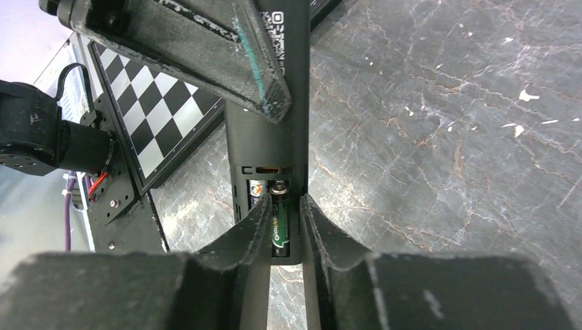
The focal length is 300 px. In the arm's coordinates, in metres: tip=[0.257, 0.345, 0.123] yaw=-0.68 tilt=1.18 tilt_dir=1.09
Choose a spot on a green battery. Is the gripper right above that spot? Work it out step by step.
Green battery: at (279, 190)
Going straight down, the gripper lands at: (286, 199)
Error right in the picture: about 0.000 m
Error up in the picture: about 0.004 m
Picture right, in the arm's axes = (cos(yaw), sin(yaw)) = (cos(-0.68), sin(-0.68)) = (0.778, -0.629)
Picture up, in the arm's axes = (-sin(yaw), cos(yaw)) = (0.629, 0.778)
Move = error right * picture right + error up * picture up = 0.000 * (0.778, -0.629) + 0.004 * (0.629, 0.778) = (0.003, 0.003) m
Target = tip + move = (0.257, 0.345) + (0.003, 0.003) = (0.260, 0.348) m
Length of the move = sqrt(0.003^2 + 0.003^2) = 0.004 m
Lined up (within 0.02 m)? 0.004 < 0.02, so yes
